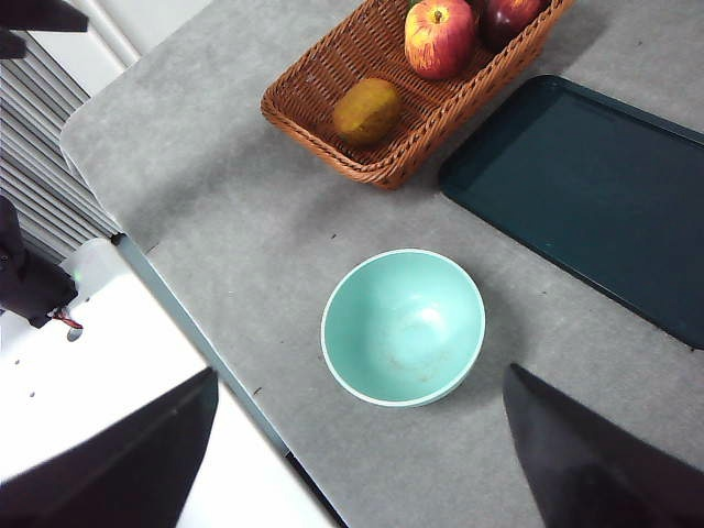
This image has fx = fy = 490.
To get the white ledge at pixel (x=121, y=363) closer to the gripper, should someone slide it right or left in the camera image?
Right.
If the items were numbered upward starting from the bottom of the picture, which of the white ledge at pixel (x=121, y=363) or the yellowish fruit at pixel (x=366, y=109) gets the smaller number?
The white ledge.
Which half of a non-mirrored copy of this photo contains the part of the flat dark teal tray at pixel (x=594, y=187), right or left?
Right.
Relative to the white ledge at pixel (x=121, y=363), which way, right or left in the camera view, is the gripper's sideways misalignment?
Right.
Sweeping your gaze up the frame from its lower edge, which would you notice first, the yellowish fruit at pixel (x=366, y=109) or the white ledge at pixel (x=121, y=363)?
The white ledge.
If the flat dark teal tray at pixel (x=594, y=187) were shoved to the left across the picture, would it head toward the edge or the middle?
The middle.
